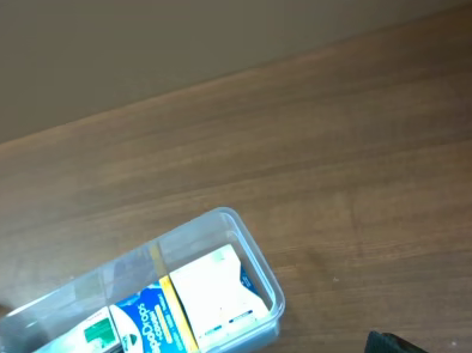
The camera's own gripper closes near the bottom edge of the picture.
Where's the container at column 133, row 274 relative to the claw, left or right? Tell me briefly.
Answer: Going by the photo, left.
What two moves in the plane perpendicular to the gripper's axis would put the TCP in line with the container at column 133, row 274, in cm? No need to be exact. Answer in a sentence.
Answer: Go 6 cm left and 19 cm down.
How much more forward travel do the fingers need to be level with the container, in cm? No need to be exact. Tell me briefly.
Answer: Still 31 cm.
